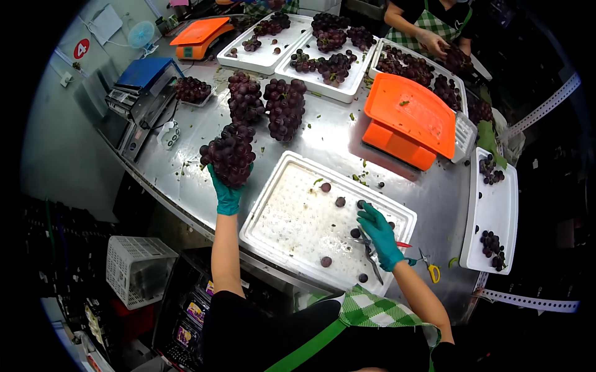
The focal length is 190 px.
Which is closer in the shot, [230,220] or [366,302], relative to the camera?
[366,302]

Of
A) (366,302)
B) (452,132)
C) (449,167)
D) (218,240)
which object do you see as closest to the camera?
(366,302)

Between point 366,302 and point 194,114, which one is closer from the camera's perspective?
point 366,302

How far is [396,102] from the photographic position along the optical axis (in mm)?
483

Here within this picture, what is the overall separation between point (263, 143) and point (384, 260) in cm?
47.6

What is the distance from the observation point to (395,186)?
1.810 ft

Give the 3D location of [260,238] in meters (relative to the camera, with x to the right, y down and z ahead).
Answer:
(-0.137, 0.128, 0.496)

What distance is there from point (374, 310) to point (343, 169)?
40.6cm

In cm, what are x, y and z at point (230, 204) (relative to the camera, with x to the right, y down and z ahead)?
(-19.6, 3.3, 43.4)

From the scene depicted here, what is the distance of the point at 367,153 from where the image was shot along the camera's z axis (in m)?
0.572

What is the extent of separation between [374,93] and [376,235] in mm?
401

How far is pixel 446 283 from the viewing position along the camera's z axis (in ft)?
1.600

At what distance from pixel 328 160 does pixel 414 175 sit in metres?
0.294

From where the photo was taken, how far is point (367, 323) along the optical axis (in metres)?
0.202

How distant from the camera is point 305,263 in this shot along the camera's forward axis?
0.485 metres

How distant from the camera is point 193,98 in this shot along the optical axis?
581 mm

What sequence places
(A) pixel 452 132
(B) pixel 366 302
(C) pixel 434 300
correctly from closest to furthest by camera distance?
(B) pixel 366 302, (C) pixel 434 300, (A) pixel 452 132

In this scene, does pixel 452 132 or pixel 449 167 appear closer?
pixel 452 132

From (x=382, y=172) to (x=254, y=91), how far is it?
0.461m

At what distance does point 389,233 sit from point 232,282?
0.330m

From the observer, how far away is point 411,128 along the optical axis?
468 millimetres

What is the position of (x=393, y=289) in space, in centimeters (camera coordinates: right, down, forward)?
(22.7, 27.2, 44.0)

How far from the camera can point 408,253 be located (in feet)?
1.645
